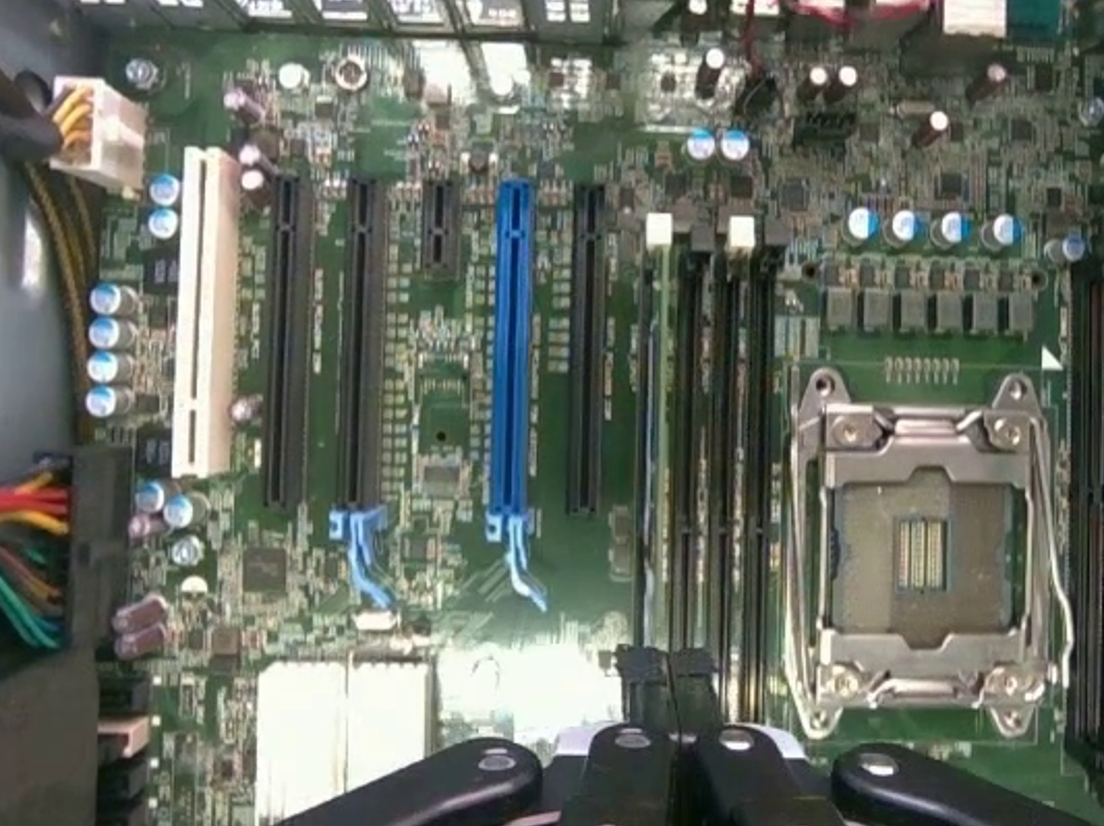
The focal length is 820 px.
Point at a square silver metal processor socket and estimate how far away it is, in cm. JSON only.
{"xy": [933, 456], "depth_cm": 22.4}
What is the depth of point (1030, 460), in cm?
22.7
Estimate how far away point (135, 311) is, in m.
0.222
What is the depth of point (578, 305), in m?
0.226
